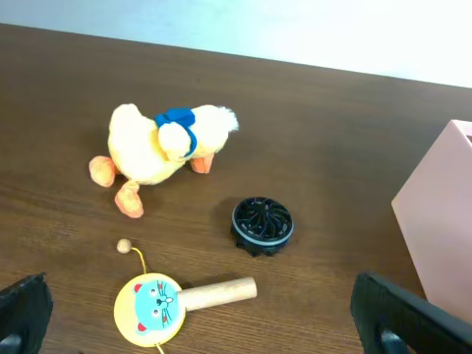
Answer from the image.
In the gripper frame, what is the left/right and up/down move toward the rattle seen at (153, 303)? In meters, please.
0.034 m left, then 0.104 m down

how far forward must the claw go to be level with the yellow plush duck seen at (153, 144)
In meters, please.
0.194 m

Robot, how far forward along the gripper's pointing direction is the rattle seen at (153, 303) from your fingertips? In meters, please.
0.089 m

The gripper must shift which way to line up with the yellow plush duck seen at (153, 144), left or right?
left

